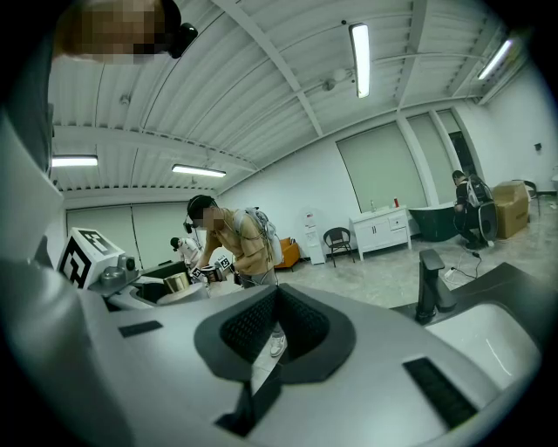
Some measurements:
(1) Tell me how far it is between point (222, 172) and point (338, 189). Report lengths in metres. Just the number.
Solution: 2.55
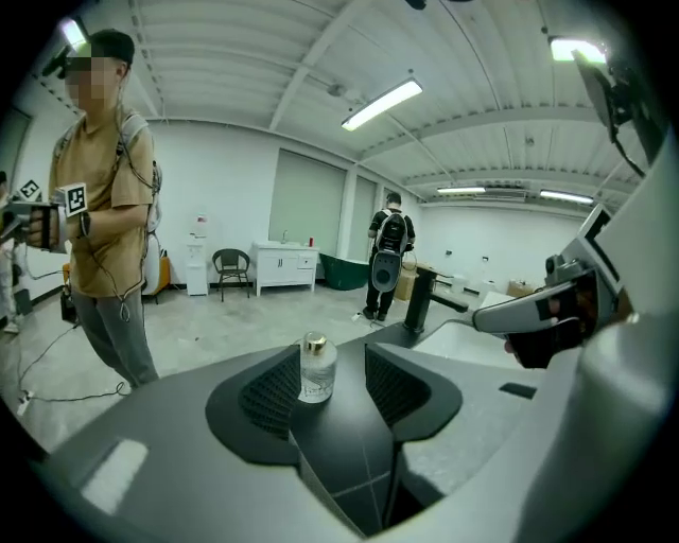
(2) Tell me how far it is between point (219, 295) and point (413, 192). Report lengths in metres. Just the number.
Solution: 5.20
